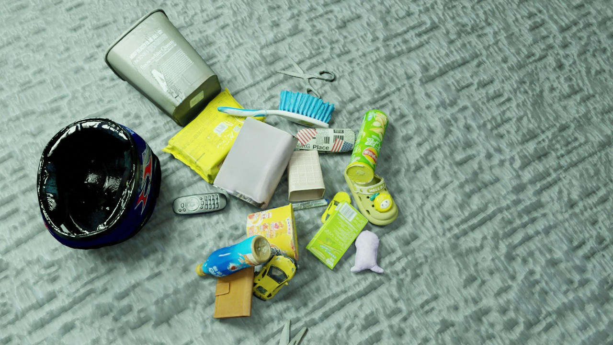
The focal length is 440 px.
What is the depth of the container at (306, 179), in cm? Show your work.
Edges: (305, 150), (305, 201)
True span across the view ≈ 13.1 cm
Apparent span = 201 − 150 = 51 px
Distance from the camera = focal length × true span ÷ apparent span = 440 × 13.1 ÷ 51 = 113.0 cm
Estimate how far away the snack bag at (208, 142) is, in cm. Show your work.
Edges: (234, 98), (186, 165)
True span across the view ≈ 21.7 cm
Apparent span = √((234 − 186)² + (165 − 98)²) = 82 px
Distance from the camera = focal length × true span ÷ apparent span = 440 × 21.7 ÷ 82 = 116.4 cm
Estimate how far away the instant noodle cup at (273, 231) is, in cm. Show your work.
Edges: (290, 203), (291, 257)
True span across the view ≈ 13.0 cm
Apparent span = √((291 − 290)² + (257 − 203)²) = 54 px
Distance from the camera = focal length × true span ÷ apparent span = 440 × 13.0 ÷ 54 = 105.9 cm
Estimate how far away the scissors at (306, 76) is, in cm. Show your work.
Edges: (287, 57), (335, 76)
True span across the view ≈ 15.0 cm
Apparent span = √((335 − 287)² + (76 − 57)²) = 52 px
Distance from the camera = focal length × true span ÷ apparent span = 440 × 15.0 ÷ 52 = 126.9 cm
